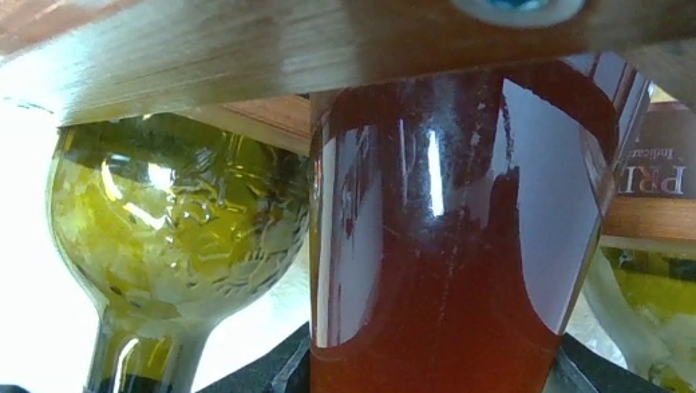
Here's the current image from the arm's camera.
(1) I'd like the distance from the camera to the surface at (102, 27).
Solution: Around 7.0 cm.
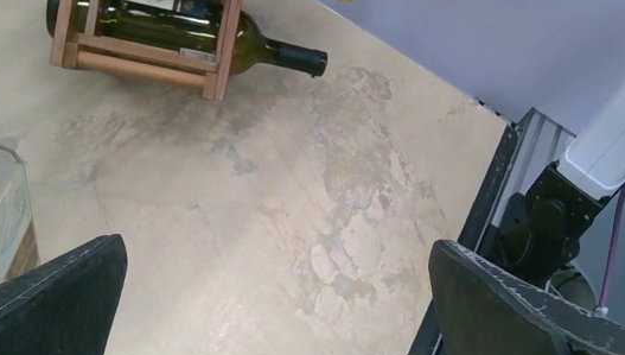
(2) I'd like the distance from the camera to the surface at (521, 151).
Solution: Around 73.7 cm.
